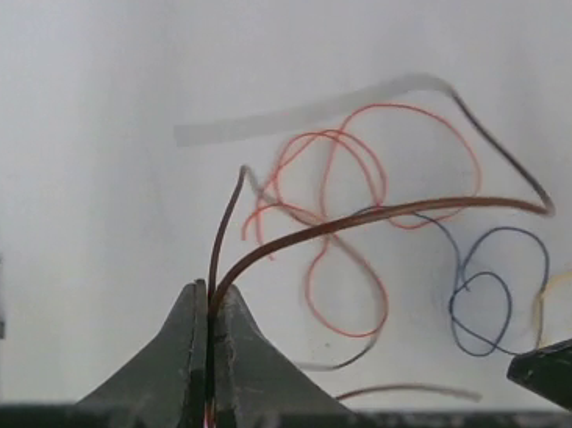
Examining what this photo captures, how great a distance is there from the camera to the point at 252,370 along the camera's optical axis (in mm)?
90

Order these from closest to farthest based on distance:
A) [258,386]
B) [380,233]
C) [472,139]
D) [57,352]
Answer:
[258,386] → [57,352] → [380,233] → [472,139]

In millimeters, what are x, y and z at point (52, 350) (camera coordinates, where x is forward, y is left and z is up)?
(472, 188, -110)

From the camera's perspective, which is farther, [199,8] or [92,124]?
[199,8]

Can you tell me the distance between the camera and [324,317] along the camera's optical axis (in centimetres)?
52.1

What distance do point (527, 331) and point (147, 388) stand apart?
0.531m

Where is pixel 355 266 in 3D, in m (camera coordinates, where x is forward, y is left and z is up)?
(0.534, -0.058, -0.045)

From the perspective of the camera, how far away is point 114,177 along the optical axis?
508 mm

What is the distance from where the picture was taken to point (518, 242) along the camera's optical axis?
0.568 meters

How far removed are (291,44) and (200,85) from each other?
93 millimetres

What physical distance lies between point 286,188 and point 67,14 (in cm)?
24.9

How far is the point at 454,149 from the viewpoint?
1.882 feet

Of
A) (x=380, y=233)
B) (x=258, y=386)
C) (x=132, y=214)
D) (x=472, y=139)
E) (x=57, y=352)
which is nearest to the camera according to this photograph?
(x=258, y=386)

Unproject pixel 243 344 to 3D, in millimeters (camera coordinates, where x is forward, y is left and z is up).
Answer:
(102, 7, -22)

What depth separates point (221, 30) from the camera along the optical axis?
552mm

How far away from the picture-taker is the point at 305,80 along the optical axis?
55.8 cm

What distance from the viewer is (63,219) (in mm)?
493

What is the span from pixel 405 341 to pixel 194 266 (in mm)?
190

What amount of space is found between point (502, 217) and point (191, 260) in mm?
281

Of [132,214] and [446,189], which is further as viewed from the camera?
[446,189]

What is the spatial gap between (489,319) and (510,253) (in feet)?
0.204

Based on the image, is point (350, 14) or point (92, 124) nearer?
point (92, 124)

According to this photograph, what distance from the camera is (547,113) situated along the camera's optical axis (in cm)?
59.9
